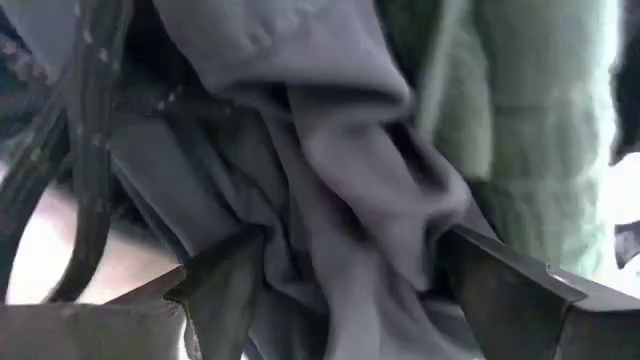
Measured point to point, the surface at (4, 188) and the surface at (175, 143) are 50 mm apart.
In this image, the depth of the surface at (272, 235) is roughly 108 mm.
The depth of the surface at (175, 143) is 106 mm.
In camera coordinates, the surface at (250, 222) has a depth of 108 mm.
